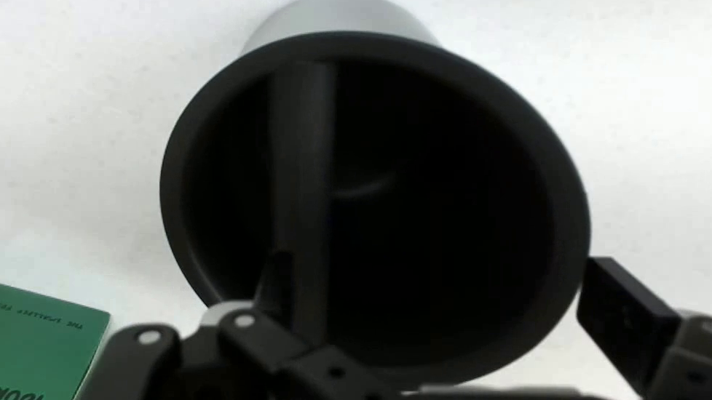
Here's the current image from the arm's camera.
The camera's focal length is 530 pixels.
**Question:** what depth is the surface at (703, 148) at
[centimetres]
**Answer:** approximately 39.0 cm

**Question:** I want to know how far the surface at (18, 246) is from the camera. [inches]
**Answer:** approximately 15.6 in

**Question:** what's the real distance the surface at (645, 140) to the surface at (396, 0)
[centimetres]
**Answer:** approximately 20.4 cm

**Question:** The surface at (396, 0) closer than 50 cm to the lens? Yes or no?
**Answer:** yes

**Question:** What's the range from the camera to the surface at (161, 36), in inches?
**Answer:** approximately 12.9 in

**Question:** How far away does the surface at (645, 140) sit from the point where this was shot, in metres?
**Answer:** approximately 0.383 m

